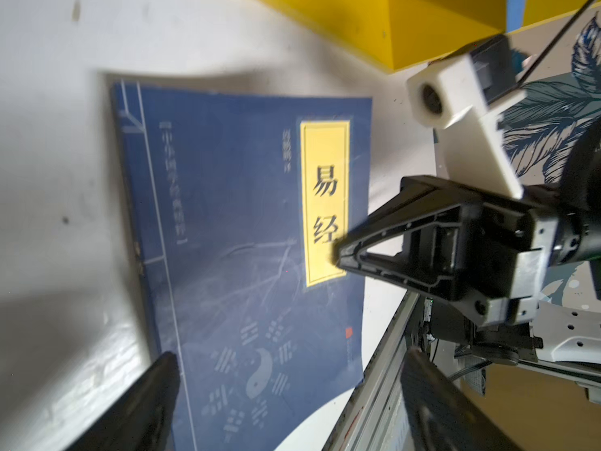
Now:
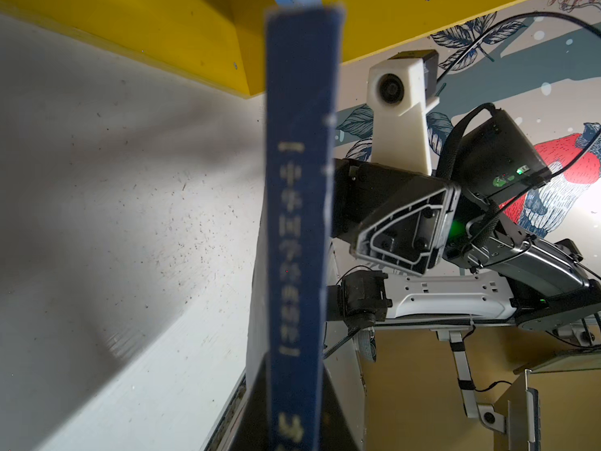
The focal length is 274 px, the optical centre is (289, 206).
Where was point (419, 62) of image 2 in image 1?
moved
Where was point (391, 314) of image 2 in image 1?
[544, 356]
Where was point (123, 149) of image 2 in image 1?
hidden
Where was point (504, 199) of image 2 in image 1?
moved
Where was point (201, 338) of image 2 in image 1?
hidden
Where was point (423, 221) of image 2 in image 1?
moved
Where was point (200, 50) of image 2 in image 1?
[357, 14]
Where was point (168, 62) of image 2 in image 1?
[330, 27]
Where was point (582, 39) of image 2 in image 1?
out of view
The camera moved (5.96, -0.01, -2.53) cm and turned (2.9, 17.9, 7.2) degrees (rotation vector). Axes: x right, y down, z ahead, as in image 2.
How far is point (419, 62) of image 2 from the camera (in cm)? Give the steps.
Same point in image 1: it moved, so can't triangulate
Estimated depth ≈ 17.9 cm
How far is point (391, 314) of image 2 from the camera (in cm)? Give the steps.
Same point in image 1: (544, 356)
Lens distortion: small, but non-square pixels can throw off triangulation
Estimated depth ≈ 45.9 cm
